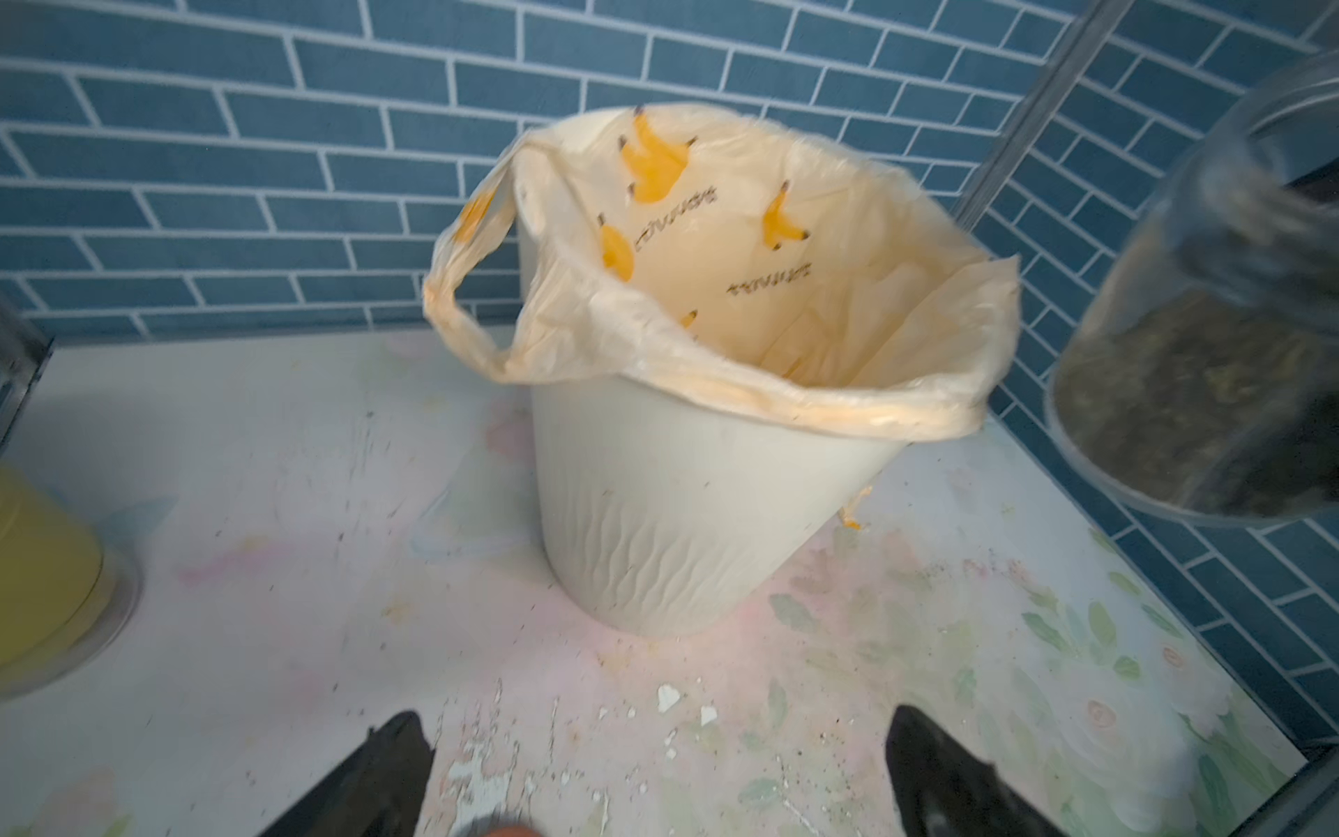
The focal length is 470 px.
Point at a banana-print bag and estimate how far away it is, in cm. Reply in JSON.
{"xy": [755, 271], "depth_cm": 40.3}
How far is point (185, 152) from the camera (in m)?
0.395
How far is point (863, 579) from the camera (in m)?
0.484
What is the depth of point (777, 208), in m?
0.363
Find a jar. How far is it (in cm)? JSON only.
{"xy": [1192, 396], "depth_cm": 15.2}
